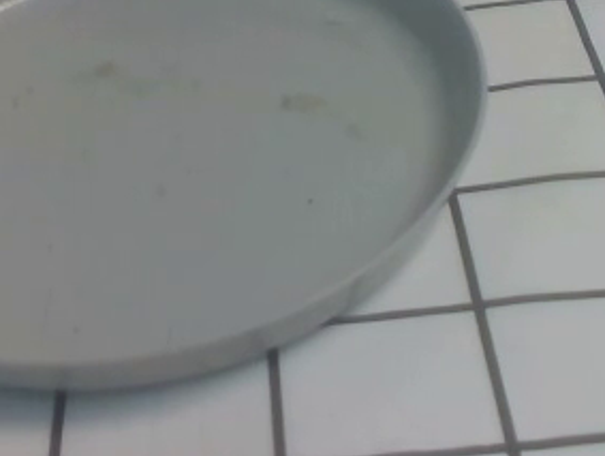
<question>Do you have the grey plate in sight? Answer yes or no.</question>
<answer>Yes</answer>
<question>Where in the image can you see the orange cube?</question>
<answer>I don't see the orange cube anywhere in the frame.</answer>
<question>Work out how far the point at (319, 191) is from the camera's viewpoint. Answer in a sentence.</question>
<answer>The depth is 335 mm.</answer>
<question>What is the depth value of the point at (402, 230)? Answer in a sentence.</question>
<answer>That's 322 mm.</answer>
